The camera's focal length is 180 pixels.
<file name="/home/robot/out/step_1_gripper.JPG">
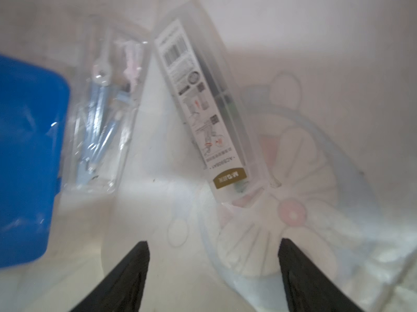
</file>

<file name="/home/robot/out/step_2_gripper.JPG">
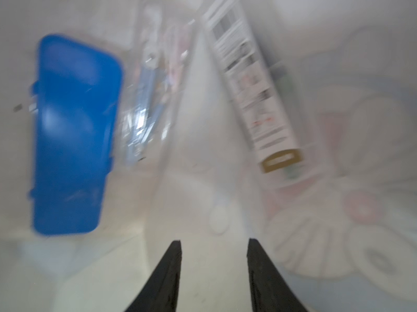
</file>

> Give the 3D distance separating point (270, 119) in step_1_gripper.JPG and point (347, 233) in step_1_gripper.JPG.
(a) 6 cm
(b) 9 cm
b
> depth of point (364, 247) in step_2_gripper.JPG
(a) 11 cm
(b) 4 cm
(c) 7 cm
a
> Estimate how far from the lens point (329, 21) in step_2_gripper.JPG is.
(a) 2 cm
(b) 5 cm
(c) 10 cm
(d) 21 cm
c
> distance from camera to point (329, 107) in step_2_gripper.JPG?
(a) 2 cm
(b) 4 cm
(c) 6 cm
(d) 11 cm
d
